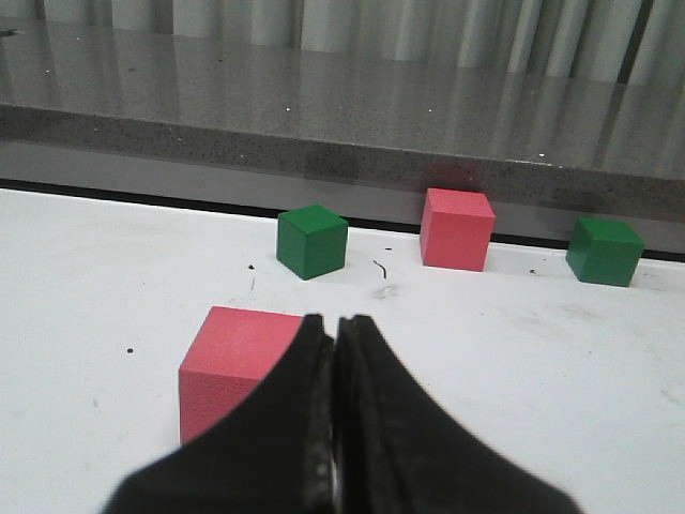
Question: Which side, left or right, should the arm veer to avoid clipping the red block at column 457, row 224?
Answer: left

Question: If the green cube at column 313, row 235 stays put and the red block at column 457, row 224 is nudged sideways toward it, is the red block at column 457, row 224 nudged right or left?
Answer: left

